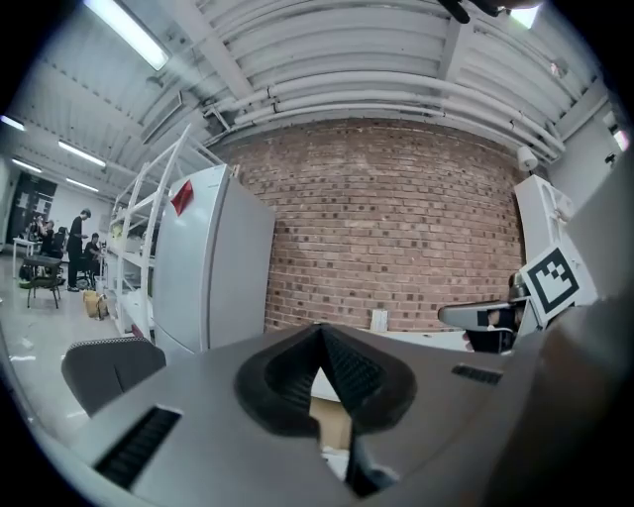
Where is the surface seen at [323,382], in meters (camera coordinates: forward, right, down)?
(0.379, 0.019, 0.406)

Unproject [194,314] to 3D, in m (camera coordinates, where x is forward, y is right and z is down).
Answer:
(0.481, -0.499, 0.250)

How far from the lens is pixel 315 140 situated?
3.770 ft

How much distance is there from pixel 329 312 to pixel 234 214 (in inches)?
31.73

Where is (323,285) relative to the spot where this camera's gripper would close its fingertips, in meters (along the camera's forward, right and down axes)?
(0.867, 0.032, 0.164)

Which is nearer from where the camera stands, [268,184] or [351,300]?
[351,300]

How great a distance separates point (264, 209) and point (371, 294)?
0.874 m

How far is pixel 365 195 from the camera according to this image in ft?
3.266

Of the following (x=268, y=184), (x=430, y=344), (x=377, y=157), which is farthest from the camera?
(x=268, y=184)

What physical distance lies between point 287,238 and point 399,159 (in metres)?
1.068

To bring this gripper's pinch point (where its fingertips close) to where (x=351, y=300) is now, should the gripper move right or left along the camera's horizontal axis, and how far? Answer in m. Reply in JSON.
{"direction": "right", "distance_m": 0.210}

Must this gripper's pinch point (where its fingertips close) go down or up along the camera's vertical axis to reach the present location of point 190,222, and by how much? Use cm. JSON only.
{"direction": "up", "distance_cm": 19.0}

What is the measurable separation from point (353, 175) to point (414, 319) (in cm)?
109.5

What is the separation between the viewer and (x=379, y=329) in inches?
31.74

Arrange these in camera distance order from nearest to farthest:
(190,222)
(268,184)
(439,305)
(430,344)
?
(190,222) < (430,344) < (439,305) < (268,184)

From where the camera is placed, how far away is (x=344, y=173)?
1.049 m

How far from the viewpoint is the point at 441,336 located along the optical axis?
691mm

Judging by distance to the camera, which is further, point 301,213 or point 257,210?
point 301,213

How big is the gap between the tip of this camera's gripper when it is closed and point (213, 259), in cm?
62.4

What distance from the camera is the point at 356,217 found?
3.249 ft

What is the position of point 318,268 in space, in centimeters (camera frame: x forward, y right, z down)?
(100.0, 0.7, 10.6)

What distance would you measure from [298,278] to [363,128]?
1.405 meters

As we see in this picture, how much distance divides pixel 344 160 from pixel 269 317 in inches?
52.52

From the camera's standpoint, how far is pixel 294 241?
1062mm

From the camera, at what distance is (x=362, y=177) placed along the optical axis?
3.334 feet

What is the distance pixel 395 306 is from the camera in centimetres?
86.0
